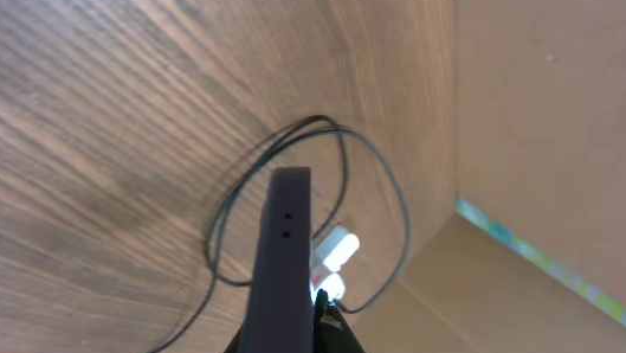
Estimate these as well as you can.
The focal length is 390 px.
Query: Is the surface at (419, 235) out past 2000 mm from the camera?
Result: no
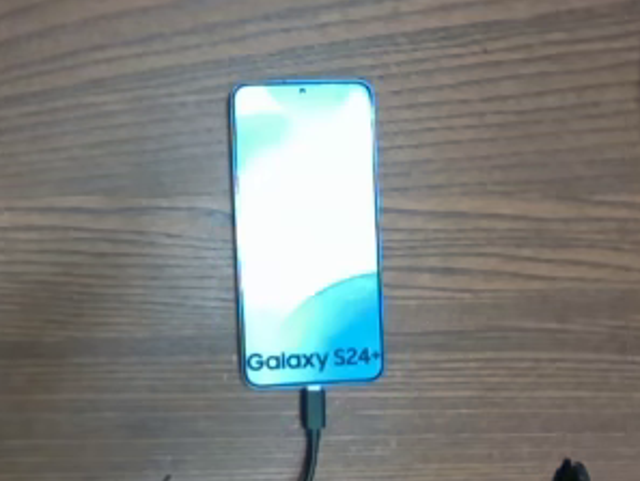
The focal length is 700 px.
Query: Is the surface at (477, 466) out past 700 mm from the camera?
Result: no
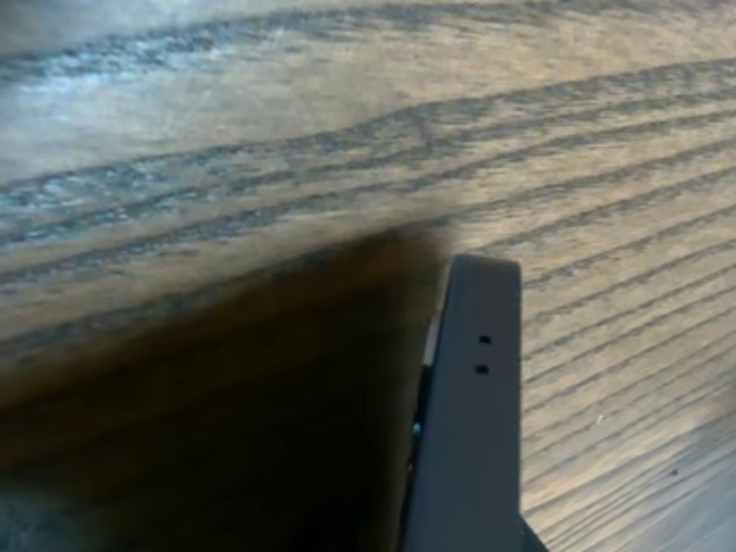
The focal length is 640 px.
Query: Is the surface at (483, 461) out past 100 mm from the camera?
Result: no
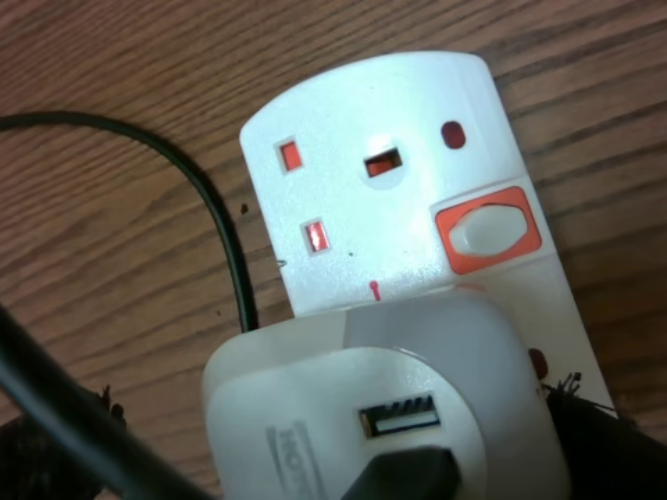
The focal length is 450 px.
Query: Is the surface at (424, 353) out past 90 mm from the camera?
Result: no
